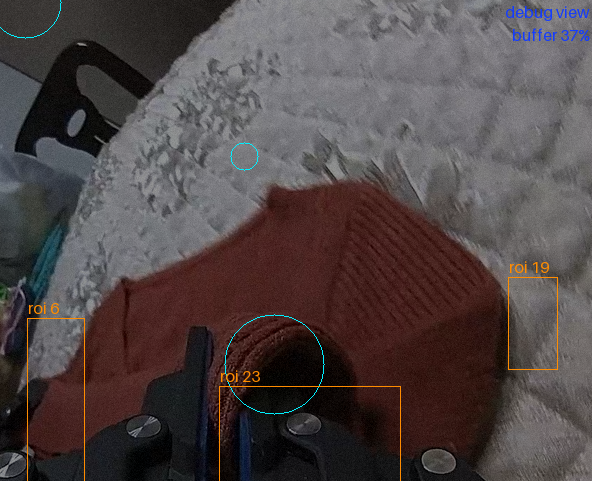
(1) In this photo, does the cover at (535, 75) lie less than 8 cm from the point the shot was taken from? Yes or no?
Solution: No.
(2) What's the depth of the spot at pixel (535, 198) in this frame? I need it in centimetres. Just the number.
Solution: 13.0
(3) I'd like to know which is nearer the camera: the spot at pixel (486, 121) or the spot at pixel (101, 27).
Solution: spot at pixel (486, 121)
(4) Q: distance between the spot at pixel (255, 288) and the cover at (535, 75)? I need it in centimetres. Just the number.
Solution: 15.8
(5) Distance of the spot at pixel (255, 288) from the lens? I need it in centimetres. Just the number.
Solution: 20.7
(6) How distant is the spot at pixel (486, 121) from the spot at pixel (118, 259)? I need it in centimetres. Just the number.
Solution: 36.4
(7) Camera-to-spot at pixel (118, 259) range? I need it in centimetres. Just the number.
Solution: 40.9
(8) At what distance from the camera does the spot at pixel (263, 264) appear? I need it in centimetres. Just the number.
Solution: 21.0
